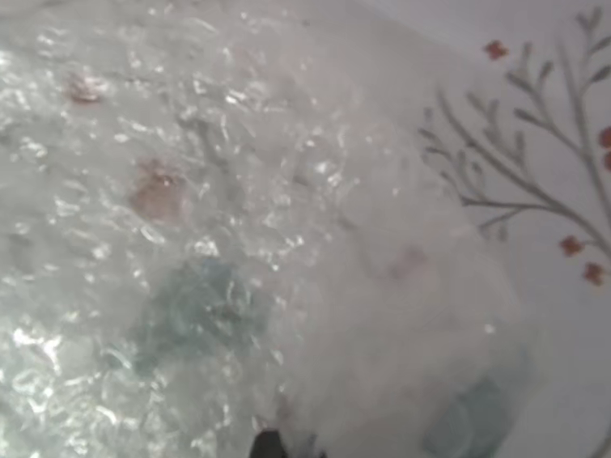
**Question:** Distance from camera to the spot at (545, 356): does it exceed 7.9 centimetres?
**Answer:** Yes.

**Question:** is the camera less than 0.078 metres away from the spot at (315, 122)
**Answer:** No.

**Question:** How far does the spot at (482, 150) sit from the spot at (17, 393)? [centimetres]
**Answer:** About 10.5 centimetres, straight-line.

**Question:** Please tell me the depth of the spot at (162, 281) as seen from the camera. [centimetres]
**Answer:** It's roughly 11.1 centimetres from the lens.

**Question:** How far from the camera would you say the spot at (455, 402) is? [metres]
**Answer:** I'd say 0.115 metres.

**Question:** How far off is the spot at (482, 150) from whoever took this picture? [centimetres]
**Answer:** About 11.3 centimetres from the camera.

